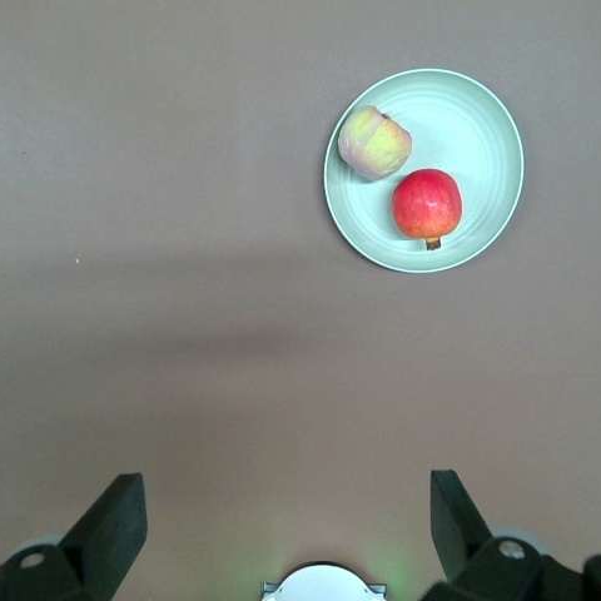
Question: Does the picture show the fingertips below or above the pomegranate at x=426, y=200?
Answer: below

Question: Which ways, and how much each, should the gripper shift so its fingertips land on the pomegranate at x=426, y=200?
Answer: 13 cm right, 13 cm up, 36 cm forward

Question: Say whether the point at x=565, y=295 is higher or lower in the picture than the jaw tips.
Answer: higher

